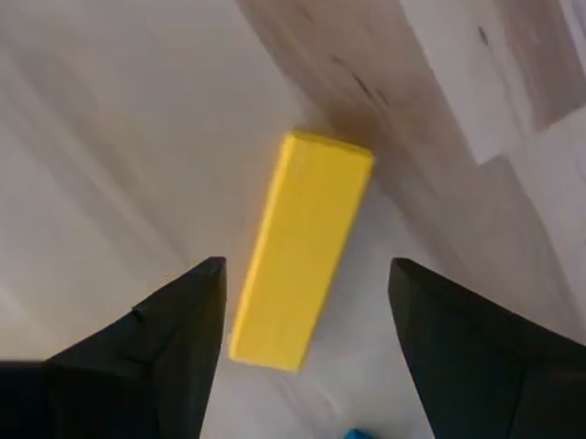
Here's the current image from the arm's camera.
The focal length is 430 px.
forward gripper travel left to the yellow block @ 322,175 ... 0.037 meters
